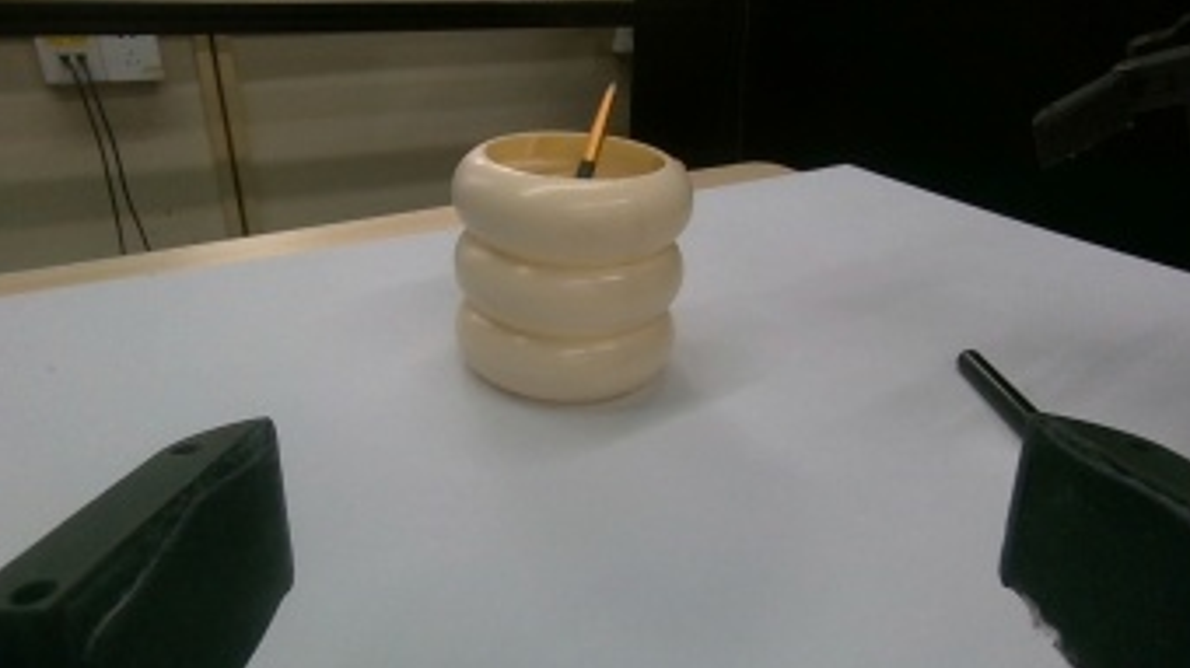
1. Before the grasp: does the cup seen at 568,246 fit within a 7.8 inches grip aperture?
yes
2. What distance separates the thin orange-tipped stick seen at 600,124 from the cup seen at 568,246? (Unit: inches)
3.4
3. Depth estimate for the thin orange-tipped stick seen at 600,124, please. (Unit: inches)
13.7
